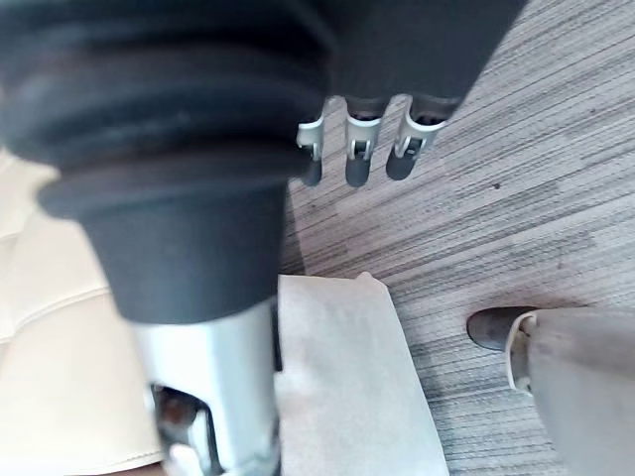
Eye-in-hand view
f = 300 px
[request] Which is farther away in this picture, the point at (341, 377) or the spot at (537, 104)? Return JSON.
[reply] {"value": "spot at (537, 104)"}
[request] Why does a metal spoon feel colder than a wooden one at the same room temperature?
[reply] Metal conducts heat away from the hand more quickly than wood does.
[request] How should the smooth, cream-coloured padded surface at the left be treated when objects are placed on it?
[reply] Gently, avoiding sharp edges.
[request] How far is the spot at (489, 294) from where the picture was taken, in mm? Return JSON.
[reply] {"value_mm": 489}
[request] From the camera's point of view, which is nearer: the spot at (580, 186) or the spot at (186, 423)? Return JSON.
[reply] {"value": "spot at (186, 423)"}
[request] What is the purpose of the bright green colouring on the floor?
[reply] The floor is greyish, not bright green.
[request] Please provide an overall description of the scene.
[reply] A blurry mechanical arm with dark and silvery parts dominates the foreground, with several metallic fingertips visible near the top. Beneath it are a cream padded surface, a pale flat piece of material and a floor with a streaked grey pattern. A dark rounded item beside pale fabric appears at the right.
